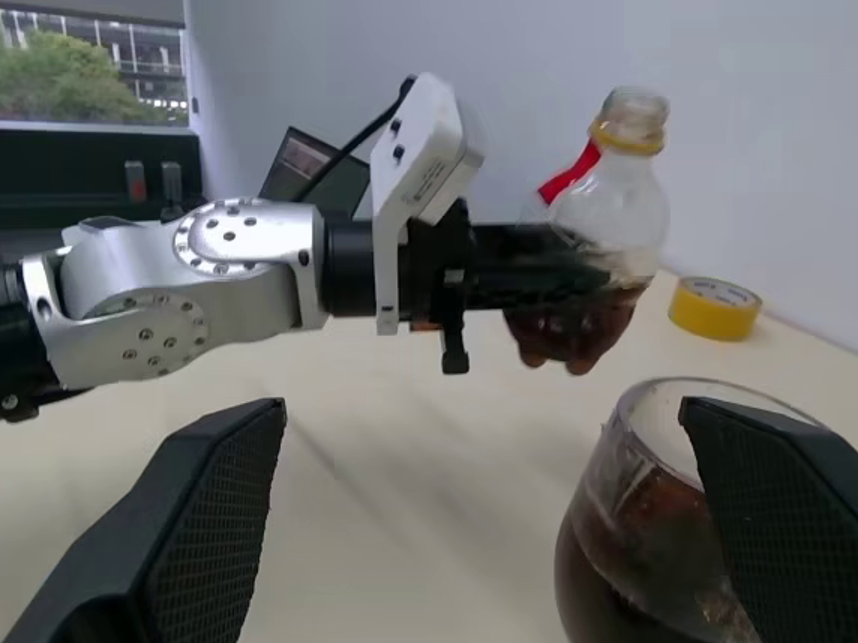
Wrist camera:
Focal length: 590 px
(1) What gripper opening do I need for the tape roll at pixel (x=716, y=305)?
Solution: 8.8 centimetres
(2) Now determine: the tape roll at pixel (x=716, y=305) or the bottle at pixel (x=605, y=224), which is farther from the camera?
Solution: the tape roll
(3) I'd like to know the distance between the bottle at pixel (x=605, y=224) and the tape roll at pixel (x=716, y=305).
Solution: 42.1 centimetres
